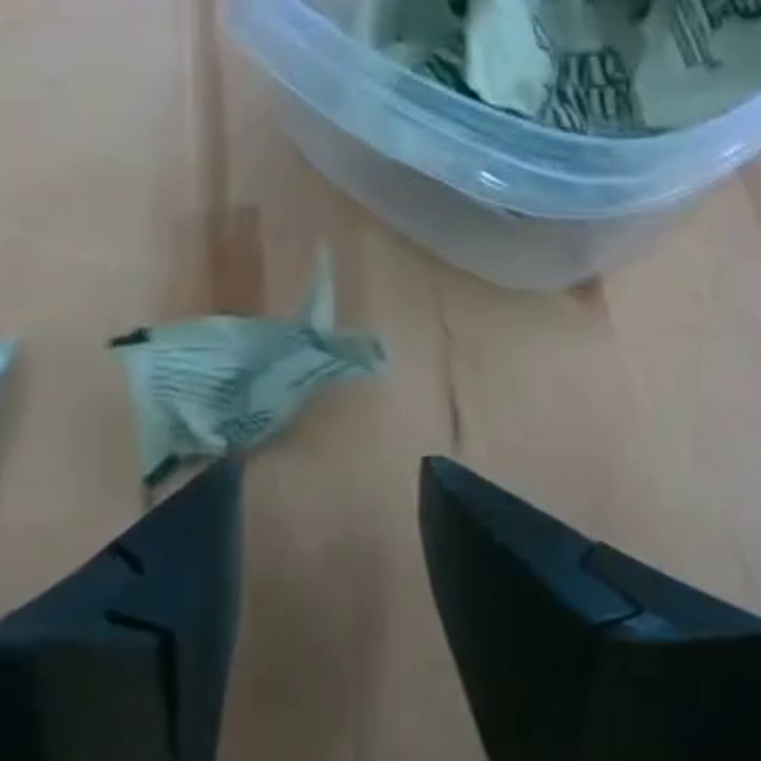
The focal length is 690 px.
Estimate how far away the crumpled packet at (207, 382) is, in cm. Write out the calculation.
Actual size ~ 3.7 cm
Opposite edges: (135, 412), (339, 330)
Apparent size = sqrt((339 - 135)**2 + (412 - 330)**2) = 220 px
Distance from the camera = focal length * actual size / apparent size = 690 * 3.7 / 220 = 11.6 cm
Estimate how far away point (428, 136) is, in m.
0.093
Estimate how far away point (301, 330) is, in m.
0.116
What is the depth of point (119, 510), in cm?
12.1
